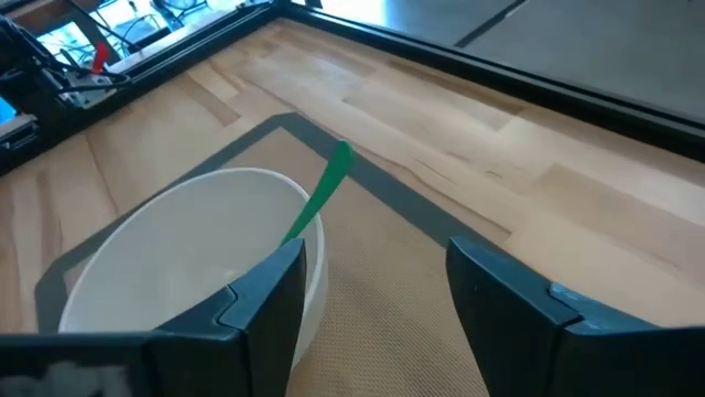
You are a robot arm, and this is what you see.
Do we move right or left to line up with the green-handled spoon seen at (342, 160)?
Left
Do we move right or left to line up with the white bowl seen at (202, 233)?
Left
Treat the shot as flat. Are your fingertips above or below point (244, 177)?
Below
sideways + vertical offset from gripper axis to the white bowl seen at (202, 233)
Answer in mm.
113 mm left / 55 mm down
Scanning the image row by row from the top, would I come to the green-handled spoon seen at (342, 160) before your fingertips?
Yes
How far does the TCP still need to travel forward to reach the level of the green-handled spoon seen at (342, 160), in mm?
80 mm
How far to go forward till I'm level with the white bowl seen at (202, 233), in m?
0.125 m
